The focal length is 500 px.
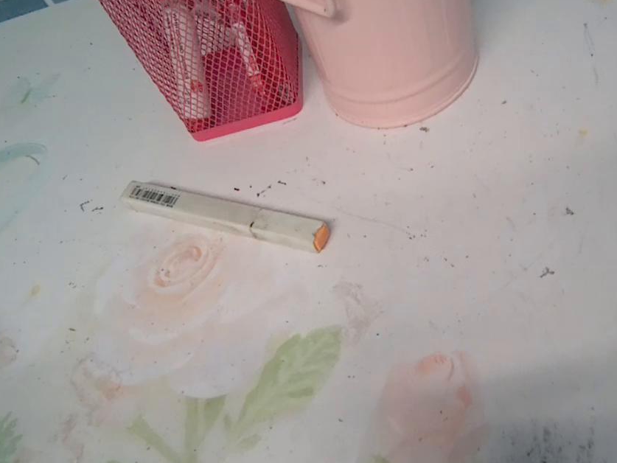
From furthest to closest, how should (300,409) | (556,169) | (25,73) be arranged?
1. (25,73)
2. (556,169)
3. (300,409)

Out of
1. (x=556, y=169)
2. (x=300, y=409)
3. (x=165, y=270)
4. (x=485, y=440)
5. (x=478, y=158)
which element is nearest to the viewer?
(x=485, y=440)

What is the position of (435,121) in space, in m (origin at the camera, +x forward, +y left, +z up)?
(0.274, -0.072, 0.055)

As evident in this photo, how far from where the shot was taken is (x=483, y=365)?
0.187 metres

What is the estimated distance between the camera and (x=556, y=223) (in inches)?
8.33

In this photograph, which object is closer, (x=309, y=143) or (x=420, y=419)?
(x=420, y=419)

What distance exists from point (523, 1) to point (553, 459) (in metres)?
0.259

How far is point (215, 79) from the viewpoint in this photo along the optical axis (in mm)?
306

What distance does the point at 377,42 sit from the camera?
0.247 meters

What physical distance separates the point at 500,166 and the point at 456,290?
0.069 metres

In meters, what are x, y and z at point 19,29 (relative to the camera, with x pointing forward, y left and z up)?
(0.519, 0.244, 0.159)

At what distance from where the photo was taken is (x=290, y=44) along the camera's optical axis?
1.051ft

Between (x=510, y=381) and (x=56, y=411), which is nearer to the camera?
(x=510, y=381)

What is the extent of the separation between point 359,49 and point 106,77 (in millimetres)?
240

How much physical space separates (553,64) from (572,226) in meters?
0.104

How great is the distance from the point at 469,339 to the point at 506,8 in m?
0.210

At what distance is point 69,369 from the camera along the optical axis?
267 mm

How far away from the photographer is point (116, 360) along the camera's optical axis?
0.259 metres

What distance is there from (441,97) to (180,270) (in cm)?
16.4

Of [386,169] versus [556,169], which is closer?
[556,169]

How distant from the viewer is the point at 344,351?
21.5 centimetres

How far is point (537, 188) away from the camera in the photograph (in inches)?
8.88

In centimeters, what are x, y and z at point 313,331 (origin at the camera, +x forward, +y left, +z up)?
(22.6, -0.4, -4.3)
